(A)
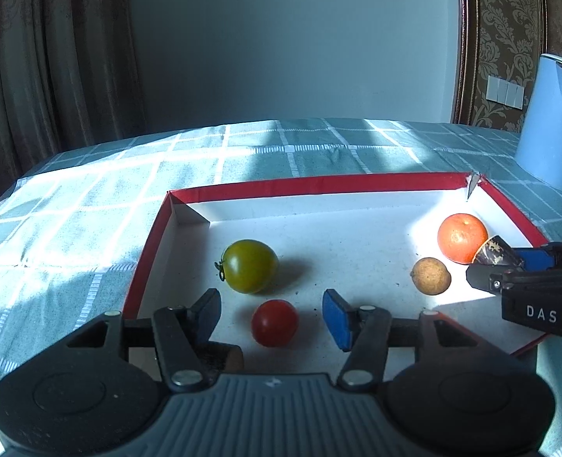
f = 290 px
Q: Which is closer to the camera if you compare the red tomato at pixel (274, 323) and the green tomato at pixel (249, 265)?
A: the red tomato
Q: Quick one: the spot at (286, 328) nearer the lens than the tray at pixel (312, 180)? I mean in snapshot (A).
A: yes
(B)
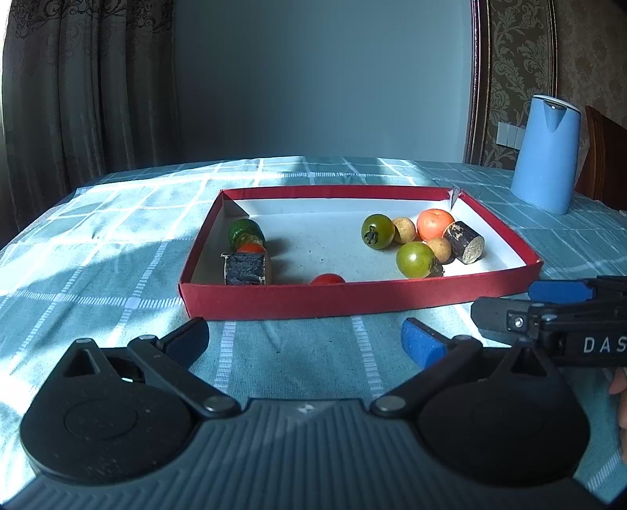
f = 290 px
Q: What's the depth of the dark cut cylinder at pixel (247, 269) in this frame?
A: 0.201m
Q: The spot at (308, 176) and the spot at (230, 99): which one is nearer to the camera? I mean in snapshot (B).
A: the spot at (308, 176)
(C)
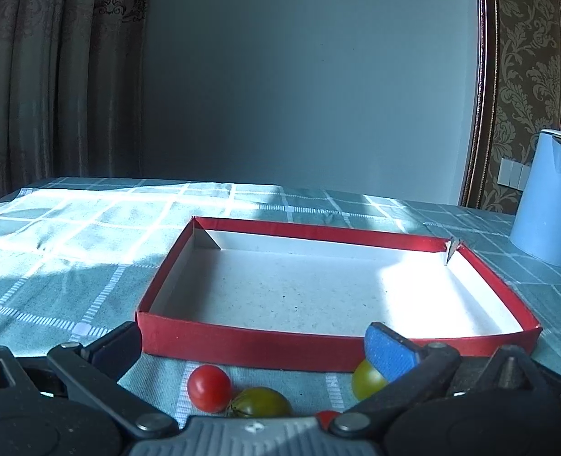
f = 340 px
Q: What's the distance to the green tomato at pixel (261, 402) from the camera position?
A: 0.145m
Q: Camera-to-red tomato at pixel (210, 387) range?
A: 0.162m
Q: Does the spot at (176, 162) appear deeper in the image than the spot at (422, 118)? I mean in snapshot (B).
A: yes
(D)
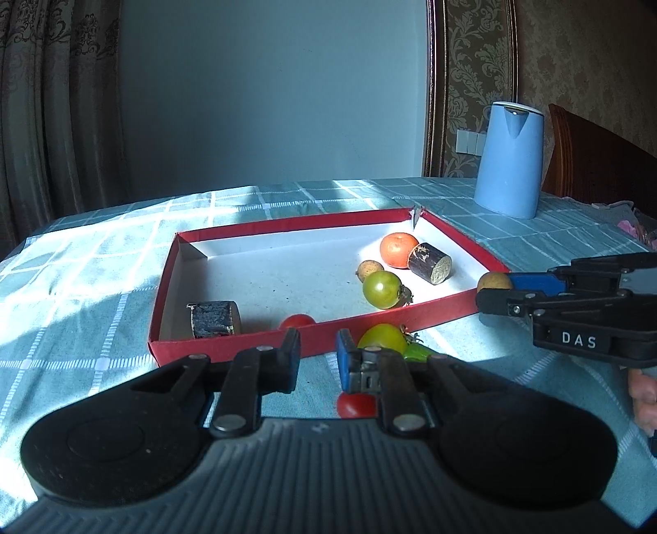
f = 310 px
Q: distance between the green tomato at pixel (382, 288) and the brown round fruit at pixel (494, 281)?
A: 0.091m
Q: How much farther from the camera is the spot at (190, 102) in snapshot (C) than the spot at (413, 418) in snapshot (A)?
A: 1.137m
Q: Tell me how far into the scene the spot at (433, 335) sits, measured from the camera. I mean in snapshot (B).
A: 0.105m
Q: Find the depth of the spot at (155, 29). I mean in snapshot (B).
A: 0.853m
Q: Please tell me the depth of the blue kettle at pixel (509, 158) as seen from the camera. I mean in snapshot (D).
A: 0.493m
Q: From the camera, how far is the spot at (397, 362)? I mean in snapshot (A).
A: 0.142m
